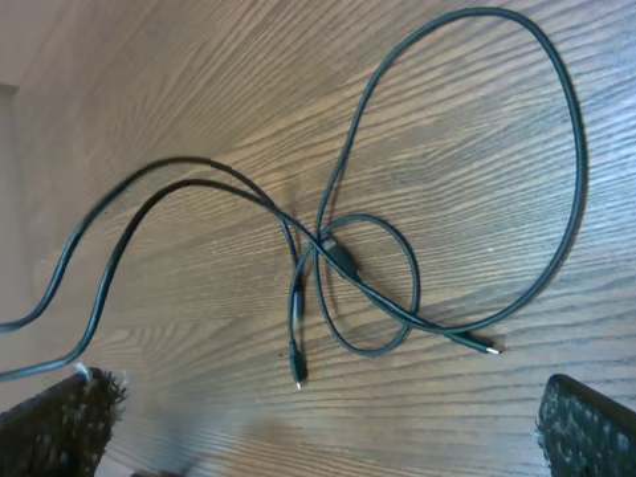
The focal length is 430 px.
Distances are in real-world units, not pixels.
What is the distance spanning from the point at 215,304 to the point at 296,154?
0.628 feet

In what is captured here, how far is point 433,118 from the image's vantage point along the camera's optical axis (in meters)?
0.271

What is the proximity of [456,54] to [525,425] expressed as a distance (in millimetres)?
223

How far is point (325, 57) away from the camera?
33.1 centimetres

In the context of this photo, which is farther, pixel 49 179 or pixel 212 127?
pixel 49 179

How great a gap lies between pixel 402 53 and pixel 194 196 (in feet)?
0.911

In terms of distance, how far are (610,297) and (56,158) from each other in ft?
2.811

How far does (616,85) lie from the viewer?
0.664 ft

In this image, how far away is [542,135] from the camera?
22.7cm

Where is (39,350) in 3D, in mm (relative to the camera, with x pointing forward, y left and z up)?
(923, 587, -236)

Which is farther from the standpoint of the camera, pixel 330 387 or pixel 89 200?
pixel 89 200

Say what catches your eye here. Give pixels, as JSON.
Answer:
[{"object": "smaller ring", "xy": [418, 286]}]

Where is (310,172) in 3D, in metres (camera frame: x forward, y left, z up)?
(0.349, 0.006, 0.053)

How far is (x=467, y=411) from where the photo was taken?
0.877 ft

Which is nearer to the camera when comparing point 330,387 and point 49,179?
point 330,387

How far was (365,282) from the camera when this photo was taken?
316 mm

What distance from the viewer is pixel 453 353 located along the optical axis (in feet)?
0.890

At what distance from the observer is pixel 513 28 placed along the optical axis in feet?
0.768
